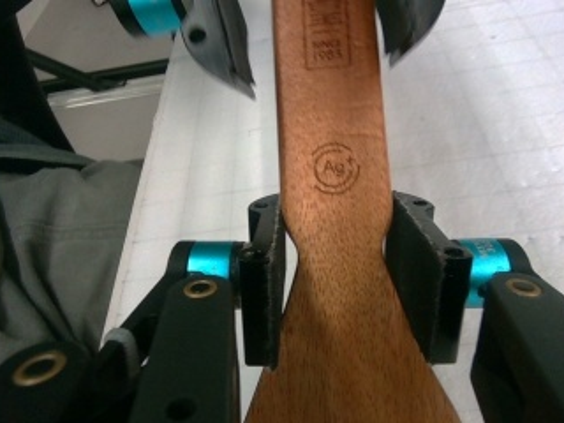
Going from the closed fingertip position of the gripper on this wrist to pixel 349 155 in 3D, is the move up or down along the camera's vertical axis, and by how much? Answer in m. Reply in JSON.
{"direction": "up", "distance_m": 0.018}

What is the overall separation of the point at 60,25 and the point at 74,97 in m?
0.578

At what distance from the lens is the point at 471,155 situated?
167mm

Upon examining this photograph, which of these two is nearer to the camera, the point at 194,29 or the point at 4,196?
the point at 194,29

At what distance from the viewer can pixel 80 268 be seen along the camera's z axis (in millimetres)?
262

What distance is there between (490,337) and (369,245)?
0.027 meters

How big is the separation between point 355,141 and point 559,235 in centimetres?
11.0

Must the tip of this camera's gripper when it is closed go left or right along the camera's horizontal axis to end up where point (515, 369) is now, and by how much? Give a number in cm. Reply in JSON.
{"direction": "right", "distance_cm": 2.0}

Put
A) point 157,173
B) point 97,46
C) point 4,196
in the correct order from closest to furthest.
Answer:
point 157,173, point 4,196, point 97,46

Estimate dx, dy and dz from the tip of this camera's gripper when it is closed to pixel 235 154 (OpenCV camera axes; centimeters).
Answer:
(-3.7, -3.6, 8.6)

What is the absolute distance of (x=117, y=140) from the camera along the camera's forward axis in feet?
4.200

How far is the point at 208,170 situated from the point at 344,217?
0.130 m

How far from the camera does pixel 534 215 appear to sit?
0.145m

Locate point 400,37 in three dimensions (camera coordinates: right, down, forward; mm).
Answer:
(25, -36, 78)

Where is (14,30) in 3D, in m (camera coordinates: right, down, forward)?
(-0.237, -0.161, 0.348)

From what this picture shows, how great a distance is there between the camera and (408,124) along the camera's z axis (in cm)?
18.6

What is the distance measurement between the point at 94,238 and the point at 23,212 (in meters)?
0.059

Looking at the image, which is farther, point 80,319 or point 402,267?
point 80,319

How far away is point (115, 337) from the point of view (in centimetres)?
6.2

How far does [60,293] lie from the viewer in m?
0.259

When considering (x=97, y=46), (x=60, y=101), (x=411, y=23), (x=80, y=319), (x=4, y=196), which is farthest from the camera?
(x=97, y=46)

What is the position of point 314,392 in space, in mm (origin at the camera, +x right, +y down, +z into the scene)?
(6, 33, 69)

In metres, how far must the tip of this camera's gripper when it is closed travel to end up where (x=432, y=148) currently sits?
0.091

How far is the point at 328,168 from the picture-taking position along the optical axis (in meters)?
0.079

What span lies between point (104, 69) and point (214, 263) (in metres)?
1.619

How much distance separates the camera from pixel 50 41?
5.639 feet

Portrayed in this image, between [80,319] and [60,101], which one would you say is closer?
[80,319]
